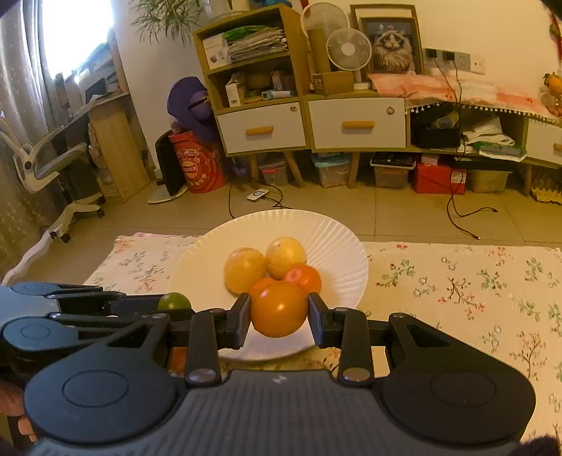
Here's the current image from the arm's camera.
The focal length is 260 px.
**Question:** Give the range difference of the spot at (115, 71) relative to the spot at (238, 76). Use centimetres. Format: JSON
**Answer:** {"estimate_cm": 28.3}

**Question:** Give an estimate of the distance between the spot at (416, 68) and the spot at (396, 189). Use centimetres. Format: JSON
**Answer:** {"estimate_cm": 56.6}

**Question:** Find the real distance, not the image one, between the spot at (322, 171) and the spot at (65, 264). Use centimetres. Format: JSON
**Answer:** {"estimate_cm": 145.2}

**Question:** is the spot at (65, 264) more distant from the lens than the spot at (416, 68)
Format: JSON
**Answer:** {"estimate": true}

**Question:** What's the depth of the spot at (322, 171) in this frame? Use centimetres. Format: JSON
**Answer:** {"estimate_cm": 106.6}

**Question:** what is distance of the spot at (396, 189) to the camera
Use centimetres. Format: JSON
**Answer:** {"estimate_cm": 100.3}

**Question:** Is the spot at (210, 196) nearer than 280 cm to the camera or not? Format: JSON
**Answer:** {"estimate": true}

